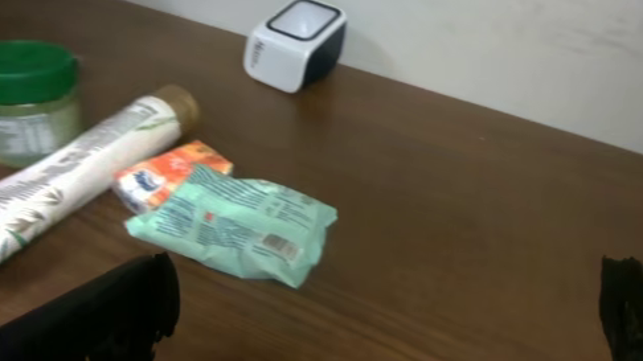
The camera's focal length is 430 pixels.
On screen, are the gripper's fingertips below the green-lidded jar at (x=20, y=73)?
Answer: Yes.
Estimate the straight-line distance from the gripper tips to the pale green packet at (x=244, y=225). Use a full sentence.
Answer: Measured from the fingertips, the pale green packet at (x=244, y=225) is 21.7 centimetres away.
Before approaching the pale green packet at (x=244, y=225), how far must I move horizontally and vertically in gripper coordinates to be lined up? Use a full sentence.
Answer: Aligning the claw with the pale green packet at (x=244, y=225) in gripper coordinates takes 9.1 centimetres to the left and 11.1 centimetres down.
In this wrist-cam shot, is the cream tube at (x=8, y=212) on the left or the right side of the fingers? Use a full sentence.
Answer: To center on the cream tube at (x=8, y=212), the arm must translate left.
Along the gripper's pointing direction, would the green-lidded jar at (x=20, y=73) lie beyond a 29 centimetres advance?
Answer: no
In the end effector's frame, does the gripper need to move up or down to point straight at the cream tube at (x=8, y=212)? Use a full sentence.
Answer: In gripper coordinates, pointing straight at the cream tube at (x=8, y=212) requires the gripper to move down.
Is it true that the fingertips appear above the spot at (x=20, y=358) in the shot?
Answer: Yes.
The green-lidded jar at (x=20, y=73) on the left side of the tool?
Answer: yes
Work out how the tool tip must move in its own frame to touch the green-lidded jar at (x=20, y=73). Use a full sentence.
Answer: Using the gripper's own axes, the move from the fingertips to the green-lidded jar at (x=20, y=73) is 25.6 centimetres to the left, 2.1 centimetres down and 21.7 centimetres forward.
